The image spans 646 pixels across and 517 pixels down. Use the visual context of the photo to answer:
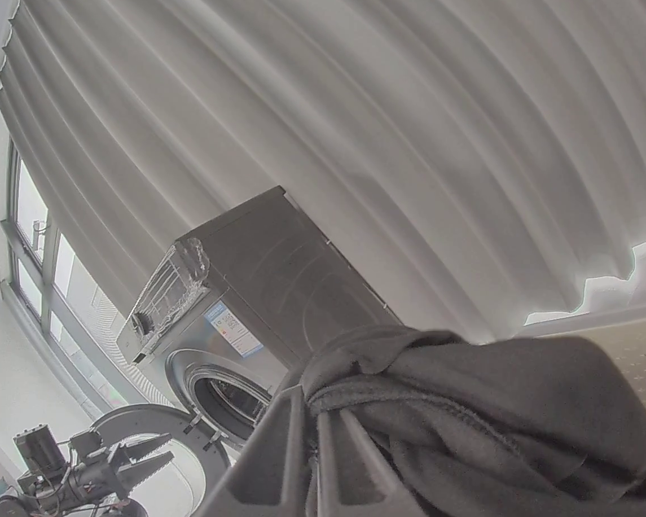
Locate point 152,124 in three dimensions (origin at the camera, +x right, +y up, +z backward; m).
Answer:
(-0.663, 0.517, -0.964)

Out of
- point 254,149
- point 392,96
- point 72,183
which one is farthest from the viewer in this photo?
point 72,183

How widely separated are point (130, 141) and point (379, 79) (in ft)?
3.084

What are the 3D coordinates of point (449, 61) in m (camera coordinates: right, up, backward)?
(0.306, 0.461, -0.577)

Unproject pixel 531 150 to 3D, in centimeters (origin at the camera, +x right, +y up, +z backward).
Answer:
(51.0, 25.3, -59.7)

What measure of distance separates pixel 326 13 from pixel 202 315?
0.746m

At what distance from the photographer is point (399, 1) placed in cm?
53.9

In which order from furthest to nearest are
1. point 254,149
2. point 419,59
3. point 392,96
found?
point 254,149 > point 392,96 > point 419,59

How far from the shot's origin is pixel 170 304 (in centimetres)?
52.3

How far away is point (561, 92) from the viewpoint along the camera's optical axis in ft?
1.684

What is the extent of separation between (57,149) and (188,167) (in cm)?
81.3

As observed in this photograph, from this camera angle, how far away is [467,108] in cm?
58.6

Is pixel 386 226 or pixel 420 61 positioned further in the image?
pixel 386 226

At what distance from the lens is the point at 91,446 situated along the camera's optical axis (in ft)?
0.937

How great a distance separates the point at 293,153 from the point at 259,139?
104 mm

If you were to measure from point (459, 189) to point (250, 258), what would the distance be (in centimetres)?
55.4

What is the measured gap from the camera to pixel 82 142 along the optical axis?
989mm

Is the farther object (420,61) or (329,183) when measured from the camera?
(329,183)

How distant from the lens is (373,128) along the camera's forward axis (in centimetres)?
70.1

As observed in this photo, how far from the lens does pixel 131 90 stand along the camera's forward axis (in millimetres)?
817

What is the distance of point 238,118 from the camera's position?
29.84 inches

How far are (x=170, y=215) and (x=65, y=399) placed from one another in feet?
12.405

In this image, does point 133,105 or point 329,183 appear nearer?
point 329,183
